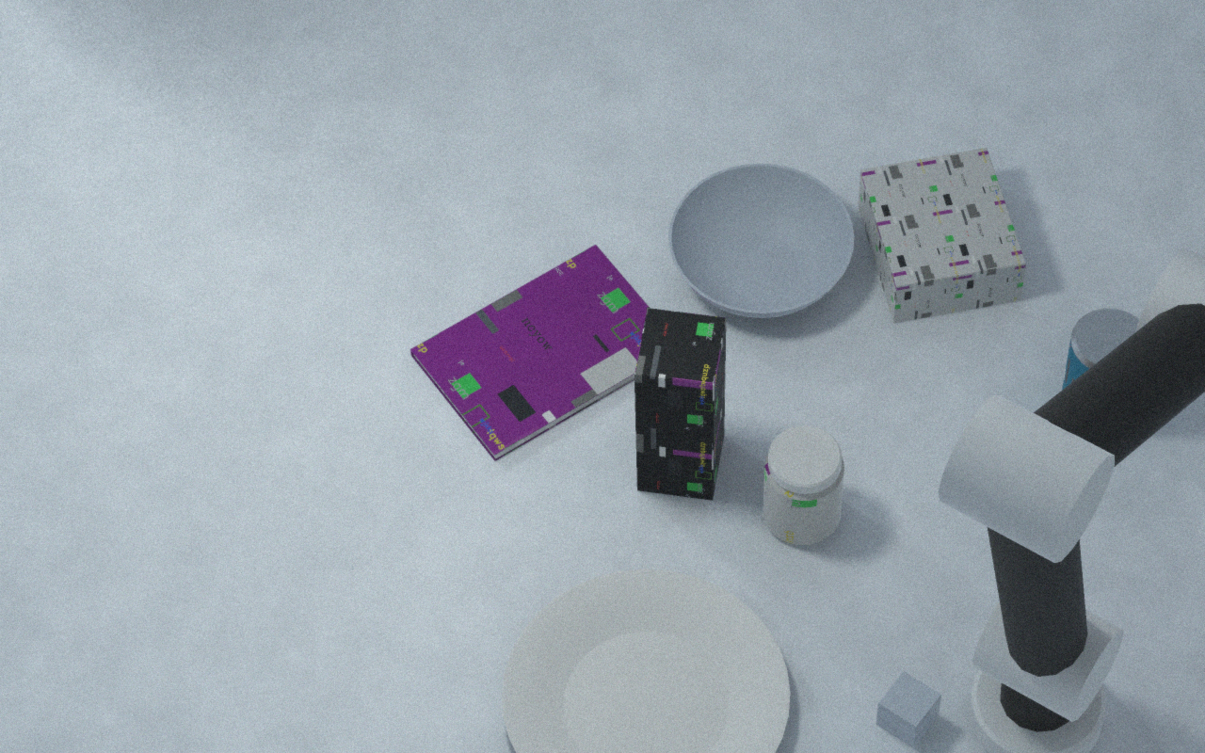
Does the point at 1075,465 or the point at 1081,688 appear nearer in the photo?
the point at 1075,465

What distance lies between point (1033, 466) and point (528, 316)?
0.886 meters

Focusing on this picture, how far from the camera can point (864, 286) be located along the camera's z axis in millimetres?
3173

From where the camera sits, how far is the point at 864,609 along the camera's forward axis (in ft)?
9.757

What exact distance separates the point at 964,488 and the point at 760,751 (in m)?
0.568

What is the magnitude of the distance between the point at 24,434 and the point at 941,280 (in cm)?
88.3

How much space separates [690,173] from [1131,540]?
588 mm

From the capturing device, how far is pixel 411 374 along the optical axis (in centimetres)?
312.8

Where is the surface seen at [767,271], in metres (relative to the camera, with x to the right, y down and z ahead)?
(0.161, -0.102, 3.181)

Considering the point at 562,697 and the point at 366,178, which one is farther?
the point at 366,178

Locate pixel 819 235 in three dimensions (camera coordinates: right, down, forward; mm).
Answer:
(212, -137, 3186)

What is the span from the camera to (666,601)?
296.8cm

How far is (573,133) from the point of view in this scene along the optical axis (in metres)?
3.286

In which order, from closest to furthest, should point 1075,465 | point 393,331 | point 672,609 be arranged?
point 1075,465 → point 672,609 → point 393,331

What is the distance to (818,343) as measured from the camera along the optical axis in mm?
3138

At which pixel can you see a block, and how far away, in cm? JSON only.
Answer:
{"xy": [908, 709], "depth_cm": 287.1}

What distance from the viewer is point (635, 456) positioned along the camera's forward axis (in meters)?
3.071

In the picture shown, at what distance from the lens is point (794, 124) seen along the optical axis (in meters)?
3.286
